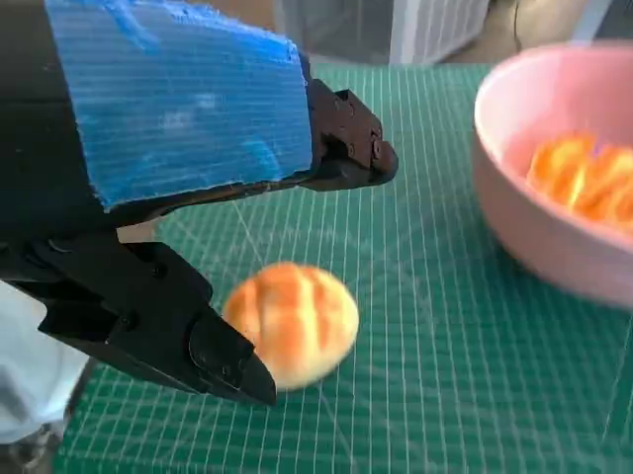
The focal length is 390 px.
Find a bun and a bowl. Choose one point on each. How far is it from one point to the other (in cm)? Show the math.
Bun: pixel (293, 322), depth ≈ 20.5 cm
Bowl: pixel (534, 228), depth ≈ 19.6 cm
Difference in the image plane ≈ 13.3 cm
Depth difference = 20.5 - 19.6 = 0.9 cm
Total distance = √(difference in the image plane² + depth difference²) = √(13.3² + 0.9²) = 13.3 cm
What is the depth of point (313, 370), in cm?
20.4
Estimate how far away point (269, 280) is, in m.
0.22
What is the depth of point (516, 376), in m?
0.22
